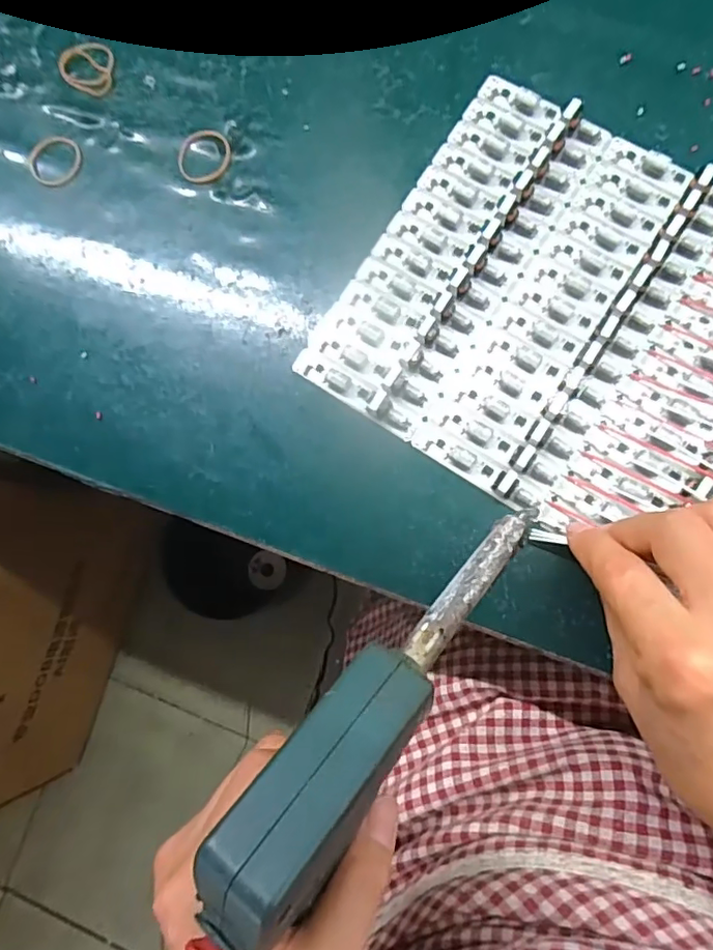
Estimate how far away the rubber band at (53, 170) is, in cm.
33.9
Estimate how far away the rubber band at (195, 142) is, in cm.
32.5
